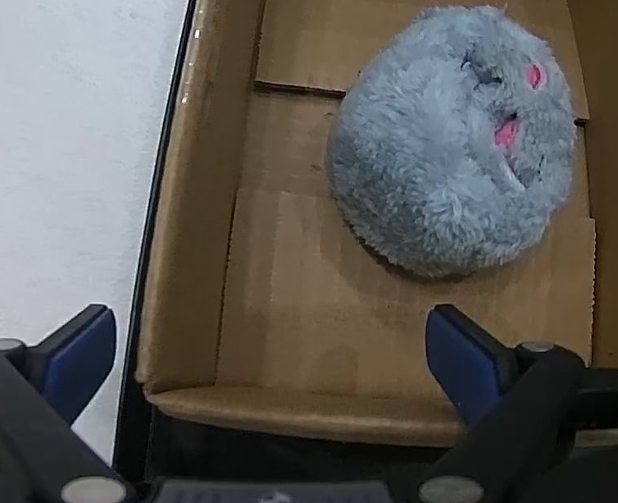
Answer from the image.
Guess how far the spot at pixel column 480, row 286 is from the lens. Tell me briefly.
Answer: Depth: 0.217 metres.
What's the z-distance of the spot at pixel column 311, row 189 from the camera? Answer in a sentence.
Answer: Its depth is about 0.226 metres.
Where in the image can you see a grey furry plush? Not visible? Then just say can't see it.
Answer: column 453, row 148
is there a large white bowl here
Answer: no
